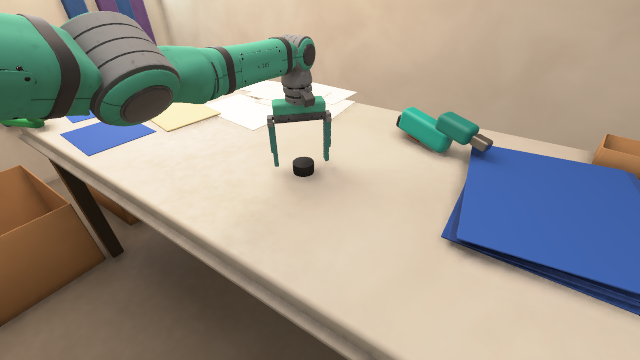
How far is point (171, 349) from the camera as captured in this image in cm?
115.3

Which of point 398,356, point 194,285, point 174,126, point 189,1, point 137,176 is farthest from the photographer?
point 189,1

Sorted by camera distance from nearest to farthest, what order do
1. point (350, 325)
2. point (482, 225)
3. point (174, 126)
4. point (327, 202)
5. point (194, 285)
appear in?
1. point (350, 325)
2. point (482, 225)
3. point (327, 202)
4. point (174, 126)
5. point (194, 285)

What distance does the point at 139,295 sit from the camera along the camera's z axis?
4.435 ft

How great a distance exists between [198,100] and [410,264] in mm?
474

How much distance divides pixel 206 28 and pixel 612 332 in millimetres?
2613

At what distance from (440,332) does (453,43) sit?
135.2 centimetres

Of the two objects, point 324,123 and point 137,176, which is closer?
point 324,123

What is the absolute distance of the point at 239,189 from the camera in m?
0.759

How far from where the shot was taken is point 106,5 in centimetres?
204.6

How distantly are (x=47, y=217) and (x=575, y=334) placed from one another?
1.760 metres

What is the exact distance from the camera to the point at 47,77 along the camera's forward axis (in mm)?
254

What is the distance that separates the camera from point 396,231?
62.8 cm

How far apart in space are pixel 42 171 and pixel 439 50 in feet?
8.848

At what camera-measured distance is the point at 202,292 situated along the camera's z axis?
53.57 inches

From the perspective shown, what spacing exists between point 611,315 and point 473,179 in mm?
347

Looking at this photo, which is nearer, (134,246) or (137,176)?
(137,176)

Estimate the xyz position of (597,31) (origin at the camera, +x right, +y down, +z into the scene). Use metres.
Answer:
(1.045, -0.559, 1.098)

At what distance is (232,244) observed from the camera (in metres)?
0.603

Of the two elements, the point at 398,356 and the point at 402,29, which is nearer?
the point at 398,356

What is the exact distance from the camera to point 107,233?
4.786ft

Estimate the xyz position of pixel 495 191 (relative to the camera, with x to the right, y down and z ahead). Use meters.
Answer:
(0.410, 0.027, 0.682)

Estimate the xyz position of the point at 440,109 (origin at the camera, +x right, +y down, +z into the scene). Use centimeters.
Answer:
(64.2, -37.6, 155.5)
